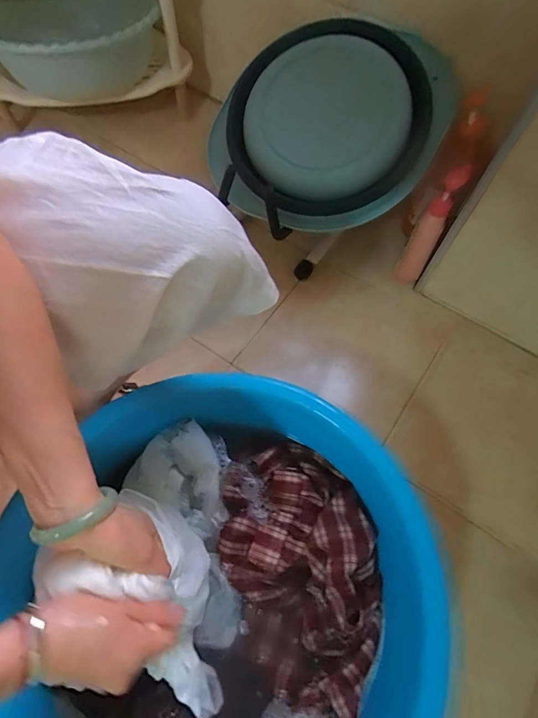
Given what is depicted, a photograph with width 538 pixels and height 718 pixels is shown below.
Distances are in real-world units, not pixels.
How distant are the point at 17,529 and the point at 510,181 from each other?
31.65 inches

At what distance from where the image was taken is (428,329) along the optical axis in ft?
2.49

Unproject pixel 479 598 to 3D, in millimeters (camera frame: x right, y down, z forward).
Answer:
(303, 344, 574)

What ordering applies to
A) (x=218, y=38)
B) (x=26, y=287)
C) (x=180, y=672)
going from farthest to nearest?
(x=218, y=38), (x=180, y=672), (x=26, y=287)

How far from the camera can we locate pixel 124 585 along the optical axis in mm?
328

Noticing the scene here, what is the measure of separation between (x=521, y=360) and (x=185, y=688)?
74.1 centimetres

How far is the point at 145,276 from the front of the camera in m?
0.31

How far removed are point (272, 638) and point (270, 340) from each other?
0.46 metres

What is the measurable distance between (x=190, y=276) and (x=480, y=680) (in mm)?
641

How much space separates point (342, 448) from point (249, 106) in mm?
635

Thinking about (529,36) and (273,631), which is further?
(529,36)

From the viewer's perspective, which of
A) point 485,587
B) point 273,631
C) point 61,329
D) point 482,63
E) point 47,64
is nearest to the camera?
point 61,329

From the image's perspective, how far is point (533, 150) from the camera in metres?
0.52

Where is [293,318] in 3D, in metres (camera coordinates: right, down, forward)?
(0.048, -0.080, 0.783)

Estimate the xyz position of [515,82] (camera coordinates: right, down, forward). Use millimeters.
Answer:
(438, -490, 708)

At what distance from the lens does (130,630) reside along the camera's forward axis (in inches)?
12.45

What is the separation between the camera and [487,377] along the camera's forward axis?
0.73m

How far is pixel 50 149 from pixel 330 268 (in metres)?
0.58

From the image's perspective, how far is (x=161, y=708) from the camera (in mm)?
438

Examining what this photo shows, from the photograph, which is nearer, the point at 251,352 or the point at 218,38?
the point at 251,352

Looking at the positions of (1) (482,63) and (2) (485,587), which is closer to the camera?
(2) (485,587)

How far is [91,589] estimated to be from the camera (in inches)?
12.55

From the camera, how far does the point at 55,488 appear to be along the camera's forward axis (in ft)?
1.00
